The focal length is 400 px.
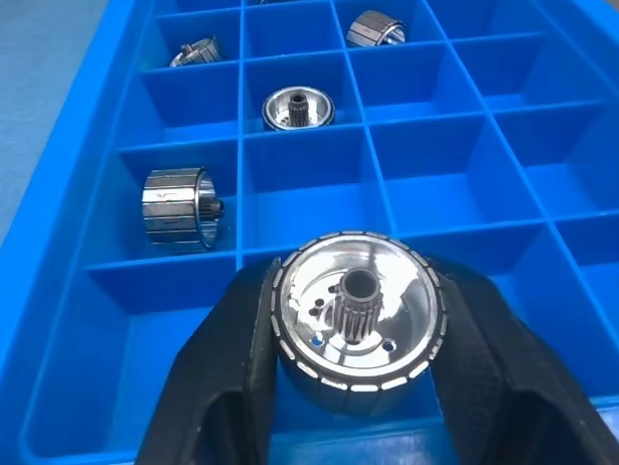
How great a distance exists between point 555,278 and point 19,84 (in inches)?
13.28

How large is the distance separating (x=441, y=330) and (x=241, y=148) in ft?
0.36

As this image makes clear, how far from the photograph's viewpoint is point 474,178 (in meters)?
0.18

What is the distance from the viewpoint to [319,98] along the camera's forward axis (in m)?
0.19

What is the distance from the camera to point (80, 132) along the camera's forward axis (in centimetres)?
14.0

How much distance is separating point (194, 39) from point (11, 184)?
13.1 cm

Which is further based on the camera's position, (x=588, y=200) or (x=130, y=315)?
(x=588, y=200)

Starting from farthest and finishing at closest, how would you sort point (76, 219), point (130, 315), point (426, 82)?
point (426, 82)
point (130, 315)
point (76, 219)

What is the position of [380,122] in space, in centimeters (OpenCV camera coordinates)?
(2.9, -4.5, 16.2)

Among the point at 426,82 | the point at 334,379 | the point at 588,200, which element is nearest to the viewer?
the point at 334,379

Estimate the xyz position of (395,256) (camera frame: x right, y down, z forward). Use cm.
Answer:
(1.9, 0.5, 8.8)

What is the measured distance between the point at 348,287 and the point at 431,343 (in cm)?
1.9

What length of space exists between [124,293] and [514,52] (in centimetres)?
21.5

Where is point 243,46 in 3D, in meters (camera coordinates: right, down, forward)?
(-0.035, -0.097, 0.205)

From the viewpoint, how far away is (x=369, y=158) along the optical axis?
0.16 m

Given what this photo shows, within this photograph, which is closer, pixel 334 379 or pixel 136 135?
pixel 334 379

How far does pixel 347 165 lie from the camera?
0.18m

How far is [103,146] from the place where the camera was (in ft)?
0.48

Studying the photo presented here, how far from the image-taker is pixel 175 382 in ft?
0.20

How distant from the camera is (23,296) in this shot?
3.89 inches

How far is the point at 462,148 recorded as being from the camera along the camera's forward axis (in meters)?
0.17

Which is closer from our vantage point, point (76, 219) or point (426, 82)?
point (76, 219)

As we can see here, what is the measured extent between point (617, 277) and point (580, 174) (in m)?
0.06
